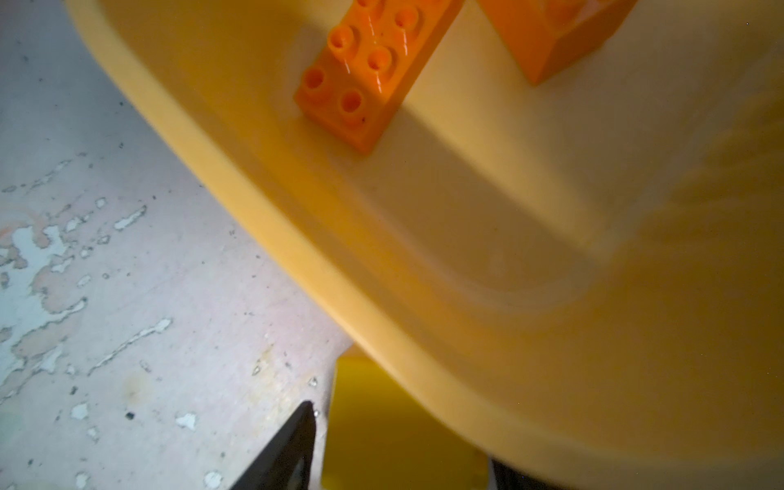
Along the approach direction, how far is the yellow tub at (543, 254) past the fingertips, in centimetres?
approx. 2.7 centimetres
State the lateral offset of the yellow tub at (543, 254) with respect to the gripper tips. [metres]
0.053 metres right
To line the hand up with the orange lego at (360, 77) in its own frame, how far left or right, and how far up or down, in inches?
0.5 inches left, 3.8 inches up
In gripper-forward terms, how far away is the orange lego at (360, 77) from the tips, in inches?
approx. 2.0 inches
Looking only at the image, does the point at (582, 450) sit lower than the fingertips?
yes
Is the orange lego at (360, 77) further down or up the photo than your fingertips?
up
